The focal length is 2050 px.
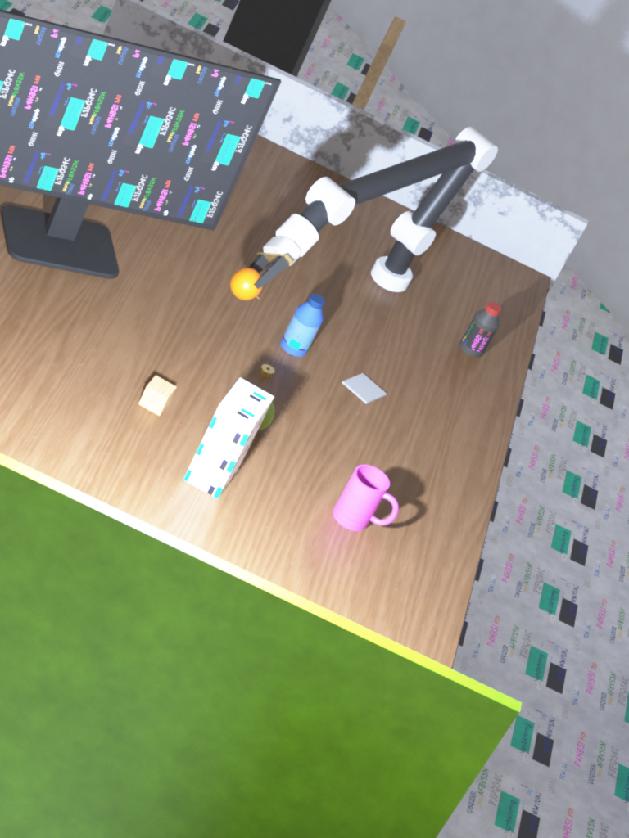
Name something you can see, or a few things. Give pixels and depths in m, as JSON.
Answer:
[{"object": "mug", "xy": [364, 499], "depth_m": 3.535}, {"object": "box", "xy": [228, 438], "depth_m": 3.426}]

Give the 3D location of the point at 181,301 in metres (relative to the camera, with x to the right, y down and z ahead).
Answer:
(-0.254, -0.224, 3.912)

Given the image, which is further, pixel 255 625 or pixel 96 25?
pixel 96 25

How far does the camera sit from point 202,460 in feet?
11.367

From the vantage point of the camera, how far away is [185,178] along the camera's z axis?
12.650 feet

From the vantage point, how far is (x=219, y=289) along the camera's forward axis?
13.118 ft

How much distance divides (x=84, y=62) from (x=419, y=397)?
0.919m

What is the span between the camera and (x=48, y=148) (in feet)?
12.289

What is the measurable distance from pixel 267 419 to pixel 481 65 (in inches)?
136.88

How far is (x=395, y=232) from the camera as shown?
13.767ft

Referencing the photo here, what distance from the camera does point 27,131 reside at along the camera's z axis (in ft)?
12.177

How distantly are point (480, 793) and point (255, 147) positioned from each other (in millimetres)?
1512

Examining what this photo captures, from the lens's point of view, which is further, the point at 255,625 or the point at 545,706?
the point at 545,706

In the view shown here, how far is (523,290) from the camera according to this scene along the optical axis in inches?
176.24

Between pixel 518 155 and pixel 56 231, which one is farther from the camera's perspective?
pixel 518 155

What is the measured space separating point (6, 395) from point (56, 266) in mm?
425

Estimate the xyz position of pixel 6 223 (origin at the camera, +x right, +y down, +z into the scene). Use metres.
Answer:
(-0.581, -0.368, 3.861)

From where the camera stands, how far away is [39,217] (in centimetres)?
392.3
